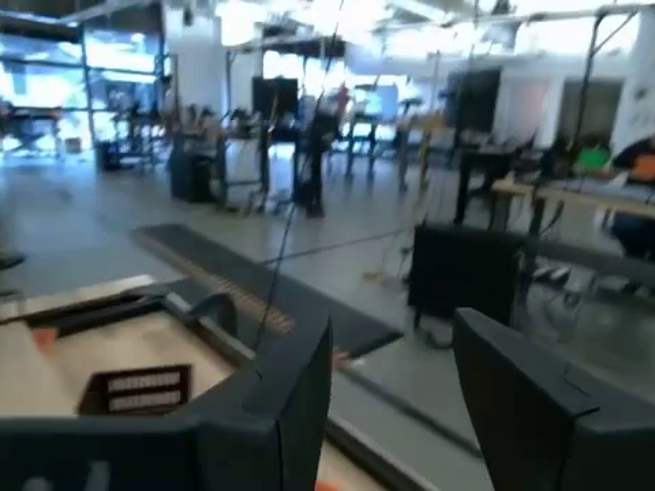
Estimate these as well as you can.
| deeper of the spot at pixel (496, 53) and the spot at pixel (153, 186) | spot at pixel (153, 186) |
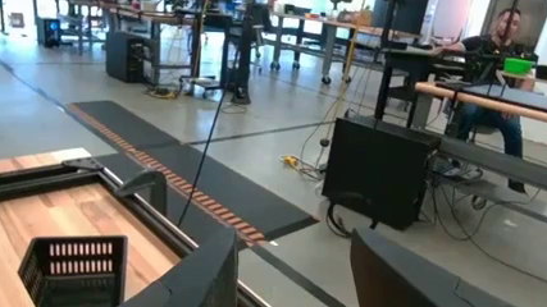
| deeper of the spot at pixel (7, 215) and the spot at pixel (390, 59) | spot at pixel (390, 59) |
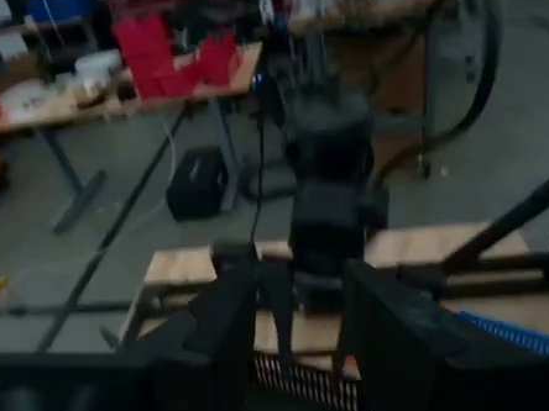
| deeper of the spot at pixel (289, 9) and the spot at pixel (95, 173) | spot at pixel (95, 173) |
